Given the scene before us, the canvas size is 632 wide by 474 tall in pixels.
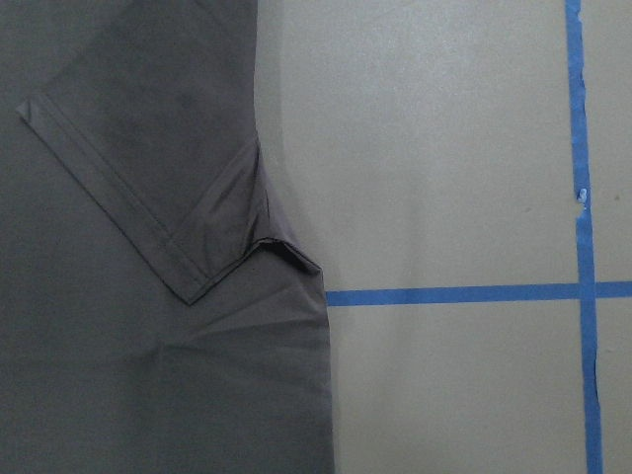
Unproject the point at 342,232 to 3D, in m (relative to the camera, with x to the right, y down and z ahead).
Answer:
(0.016, -0.002, 0.294)

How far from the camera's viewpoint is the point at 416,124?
294mm

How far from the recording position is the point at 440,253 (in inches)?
11.43

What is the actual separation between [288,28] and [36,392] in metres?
0.290

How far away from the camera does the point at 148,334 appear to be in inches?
11.55

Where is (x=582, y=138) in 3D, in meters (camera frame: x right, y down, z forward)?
(0.168, -0.061, 0.289)

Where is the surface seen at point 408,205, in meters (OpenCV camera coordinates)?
(0.058, -0.019, 0.293)

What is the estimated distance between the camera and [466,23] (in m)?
0.295

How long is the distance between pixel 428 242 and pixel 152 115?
0.198 m

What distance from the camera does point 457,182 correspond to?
0.957 feet

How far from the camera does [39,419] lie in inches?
11.67

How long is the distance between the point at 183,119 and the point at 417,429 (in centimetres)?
24.9

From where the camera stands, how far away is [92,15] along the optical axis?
1.006 ft

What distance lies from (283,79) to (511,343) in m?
0.222

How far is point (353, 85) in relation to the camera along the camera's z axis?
0.975ft

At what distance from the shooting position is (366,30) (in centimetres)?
29.8

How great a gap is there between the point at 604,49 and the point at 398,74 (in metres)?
0.132

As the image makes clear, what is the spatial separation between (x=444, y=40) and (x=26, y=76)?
0.280m
